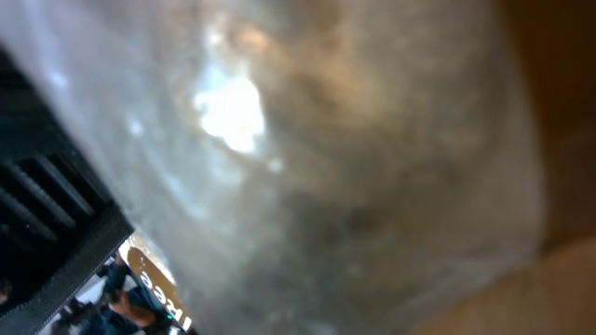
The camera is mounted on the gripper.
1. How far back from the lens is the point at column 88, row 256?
7.2cm
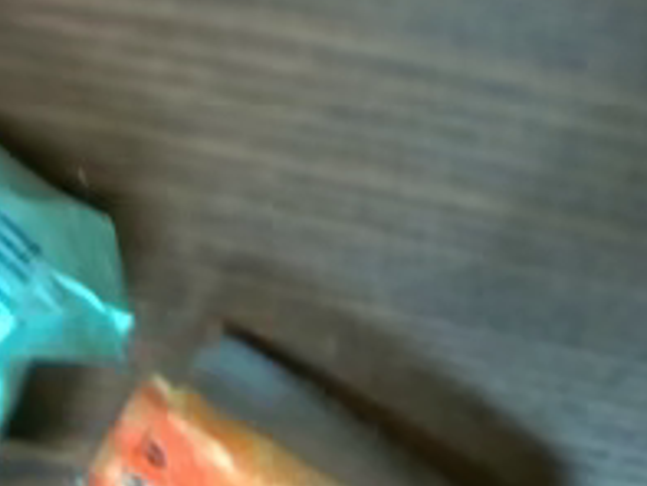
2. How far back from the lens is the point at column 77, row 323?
16.8cm
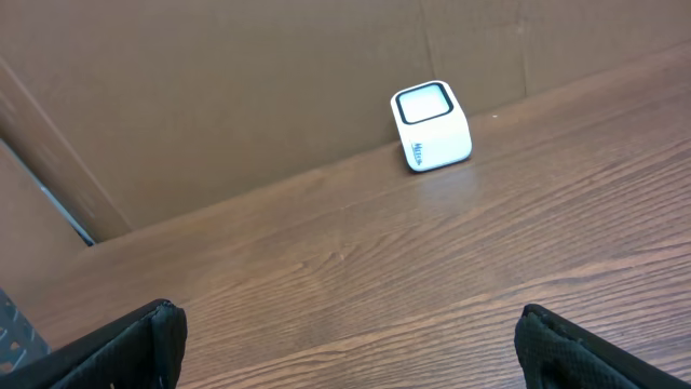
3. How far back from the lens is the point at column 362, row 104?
59.3cm
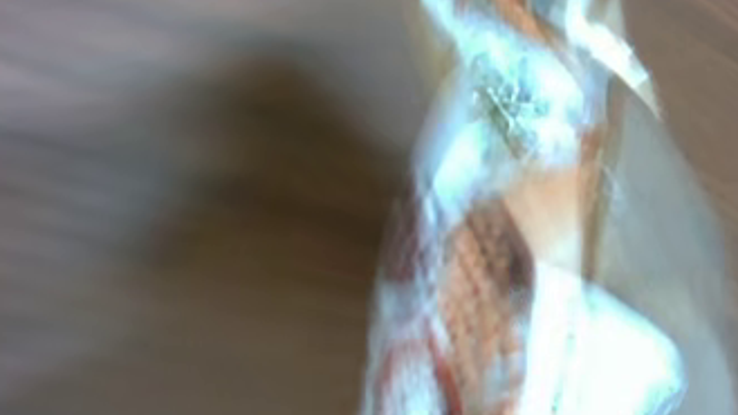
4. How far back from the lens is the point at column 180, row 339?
19.1cm
